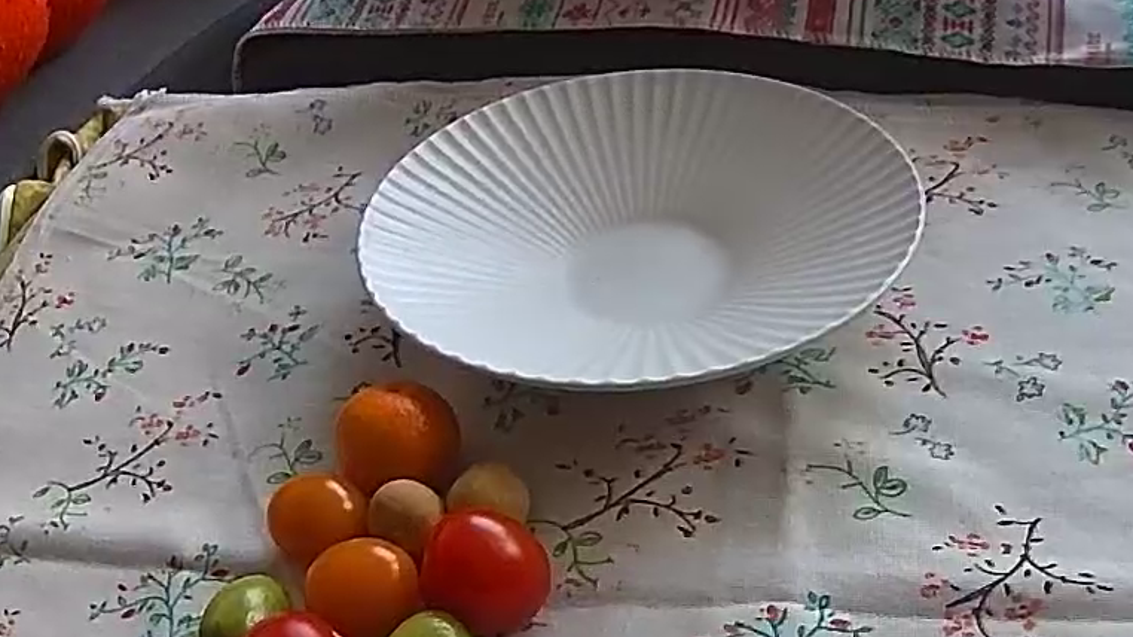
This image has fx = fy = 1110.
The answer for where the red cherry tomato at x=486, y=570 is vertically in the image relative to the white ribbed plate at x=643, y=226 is down.
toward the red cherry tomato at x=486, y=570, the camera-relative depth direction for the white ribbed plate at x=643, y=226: closer
